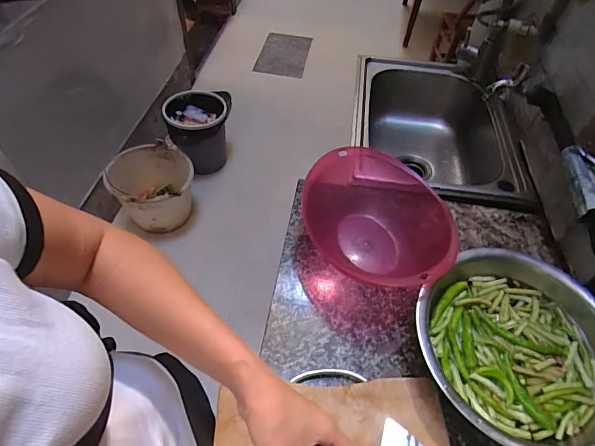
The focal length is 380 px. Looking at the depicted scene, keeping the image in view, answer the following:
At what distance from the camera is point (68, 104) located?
1.551m

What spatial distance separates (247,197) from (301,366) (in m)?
1.397

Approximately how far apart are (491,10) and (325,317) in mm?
782

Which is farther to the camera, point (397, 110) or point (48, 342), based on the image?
point (397, 110)

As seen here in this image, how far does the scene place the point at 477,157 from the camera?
1063 millimetres

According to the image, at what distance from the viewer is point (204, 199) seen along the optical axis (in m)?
1.823

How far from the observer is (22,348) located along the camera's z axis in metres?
0.197

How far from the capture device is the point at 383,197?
755mm

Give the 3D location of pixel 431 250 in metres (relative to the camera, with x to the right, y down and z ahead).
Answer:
(0.238, 0.048, 0.676)

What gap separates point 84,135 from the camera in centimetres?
166.3

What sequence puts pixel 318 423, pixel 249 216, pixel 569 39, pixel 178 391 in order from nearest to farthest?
pixel 318 423 < pixel 178 391 < pixel 569 39 < pixel 249 216

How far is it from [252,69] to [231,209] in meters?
0.825

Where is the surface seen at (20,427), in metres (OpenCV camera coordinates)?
(-0.136, 0.100, 0.187)

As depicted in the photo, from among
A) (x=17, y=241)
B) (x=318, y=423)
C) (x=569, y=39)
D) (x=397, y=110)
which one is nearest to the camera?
(x=17, y=241)

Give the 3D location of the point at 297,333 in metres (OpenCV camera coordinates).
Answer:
(0.000, 0.168, 0.584)

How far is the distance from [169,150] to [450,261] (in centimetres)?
125.7

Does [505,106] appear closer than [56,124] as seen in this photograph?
Yes

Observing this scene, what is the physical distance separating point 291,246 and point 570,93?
60.1cm

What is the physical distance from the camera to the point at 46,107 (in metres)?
1.552

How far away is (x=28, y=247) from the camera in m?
0.260

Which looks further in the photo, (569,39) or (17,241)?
(569,39)

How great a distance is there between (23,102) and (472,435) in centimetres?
183.3

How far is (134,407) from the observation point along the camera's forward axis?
341 millimetres
